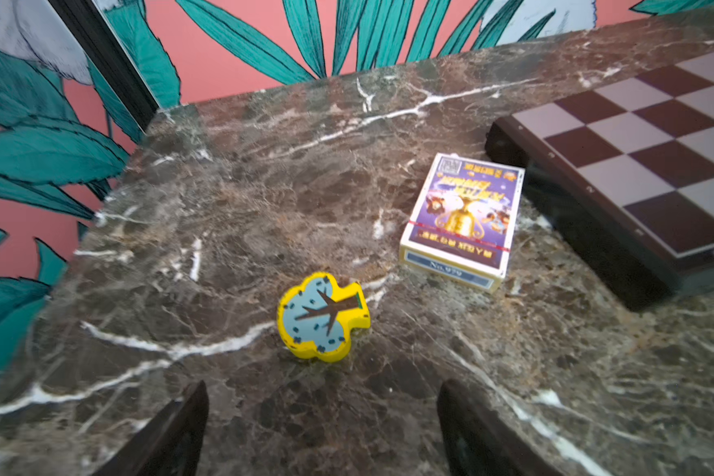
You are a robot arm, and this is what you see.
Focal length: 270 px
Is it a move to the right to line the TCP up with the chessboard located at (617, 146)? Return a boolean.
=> True
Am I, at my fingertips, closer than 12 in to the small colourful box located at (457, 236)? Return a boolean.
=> True
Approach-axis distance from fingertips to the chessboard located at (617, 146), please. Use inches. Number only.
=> 4.7
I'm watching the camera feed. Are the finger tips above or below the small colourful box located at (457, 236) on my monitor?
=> Below
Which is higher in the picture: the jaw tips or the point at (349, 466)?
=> The jaw tips
